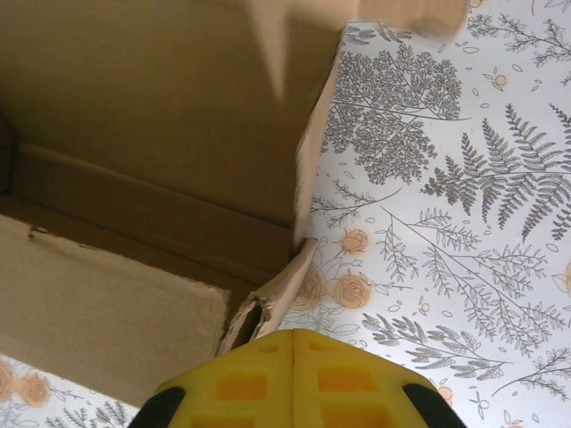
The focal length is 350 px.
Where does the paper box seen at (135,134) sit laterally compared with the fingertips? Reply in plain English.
Looks like 11.2 centimetres to the left.

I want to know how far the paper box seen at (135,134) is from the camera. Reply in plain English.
Looks like 25.4 centimetres.

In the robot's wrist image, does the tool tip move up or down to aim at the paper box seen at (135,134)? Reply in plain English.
That's a move up.

